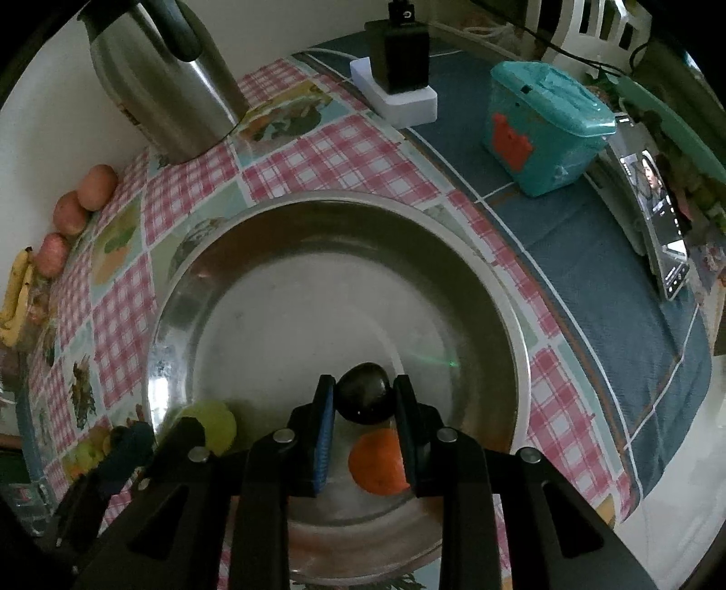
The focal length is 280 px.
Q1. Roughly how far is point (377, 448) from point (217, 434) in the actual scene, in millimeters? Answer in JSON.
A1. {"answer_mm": 91}

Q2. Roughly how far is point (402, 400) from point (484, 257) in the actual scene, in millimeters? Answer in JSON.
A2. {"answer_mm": 113}

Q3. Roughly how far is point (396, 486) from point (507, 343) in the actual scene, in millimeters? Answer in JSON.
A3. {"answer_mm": 85}

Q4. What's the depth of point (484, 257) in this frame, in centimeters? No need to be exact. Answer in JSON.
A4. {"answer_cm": 16}

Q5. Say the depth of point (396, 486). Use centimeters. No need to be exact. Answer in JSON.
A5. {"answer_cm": 11}

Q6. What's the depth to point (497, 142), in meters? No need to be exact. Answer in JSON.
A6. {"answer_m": 0.16}

